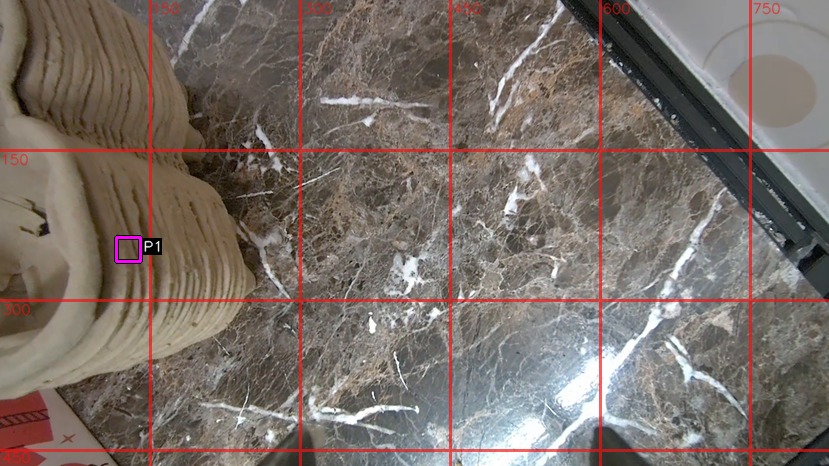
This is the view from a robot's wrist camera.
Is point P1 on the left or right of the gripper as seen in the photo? Going by the photo, left.
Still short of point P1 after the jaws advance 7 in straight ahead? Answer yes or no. No
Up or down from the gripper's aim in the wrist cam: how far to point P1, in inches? About 1.0 in up.
